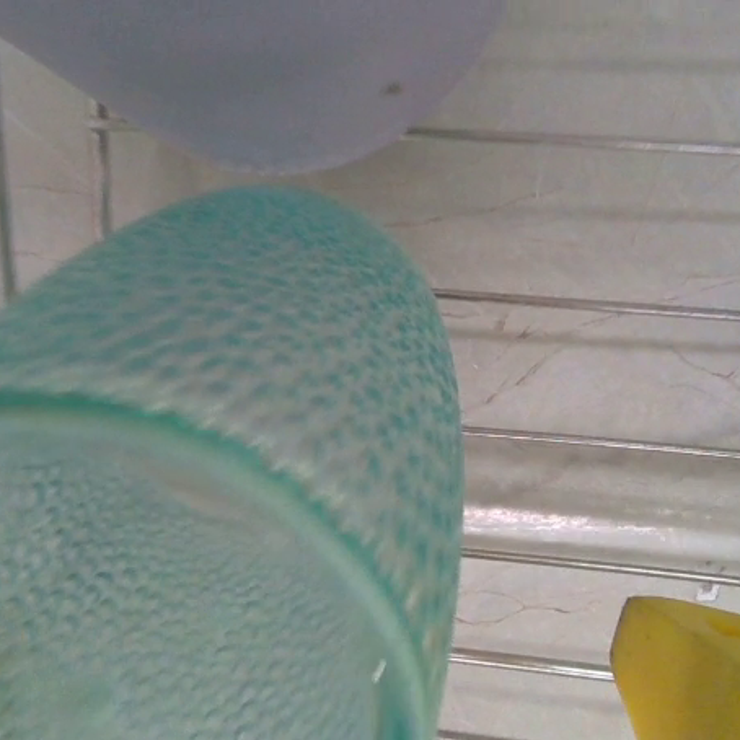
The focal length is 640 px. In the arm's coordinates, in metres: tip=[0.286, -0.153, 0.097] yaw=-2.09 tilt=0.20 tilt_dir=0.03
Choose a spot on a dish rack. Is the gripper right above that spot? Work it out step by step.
Dish rack: pixel (484, 546)
Spot straight below the gripper: (320, 436)
Gap right in the picture: about 0.046 m
Gap up in the picture: about -0.032 m
Picture right, in the arm's axes = (cos(yaw), sin(yaw)) = (cos(-2.09), sin(-2.09)) = (-0.496, -0.868)
Picture up, in the arm's axes = (-sin(yaw), cos(yaw)) = (0.868, -0.496)
Move = gap right * picture right + gap up * picture up = 0.046 * (-0.496, -0.868) + (-0.032) * (0.868, -0.496) = (-0.051, -0.024) m
New position = tip + move = (0.286, -0.153) + (-0.051, -0.024) = (0.235, -0.177) m
Length of the move = sqrt((-0.051)^2 + (-0.024)^2) = 0.056 m
Lined up (within 0.02 m)? 0.056 >= 0.02, so no
